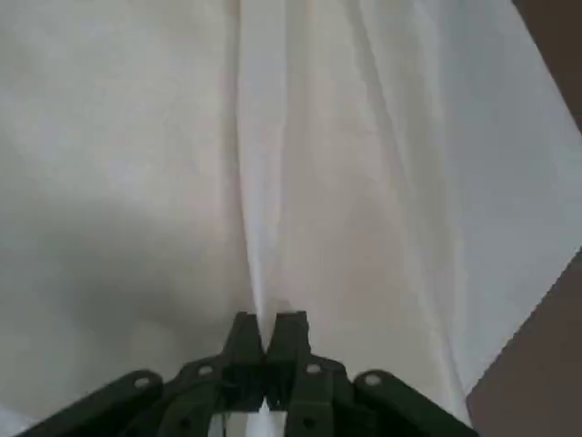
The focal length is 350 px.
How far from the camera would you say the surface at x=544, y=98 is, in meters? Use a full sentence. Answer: The depth of the surface at x=544, y=98 is 0.233m.
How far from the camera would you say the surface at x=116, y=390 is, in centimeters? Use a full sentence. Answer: The surface at x=116, y=390 has a depth from the camera of 9.3cm.
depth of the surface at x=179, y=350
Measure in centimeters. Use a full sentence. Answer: The estimated depth of the surface at x=179, y=350 from the camera is 16.7cm.
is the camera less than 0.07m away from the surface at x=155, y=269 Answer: no
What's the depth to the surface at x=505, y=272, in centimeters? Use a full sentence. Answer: The surface at x=505, y=272 appears at a camera distance of 23.3cm.
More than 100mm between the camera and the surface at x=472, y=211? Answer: yes
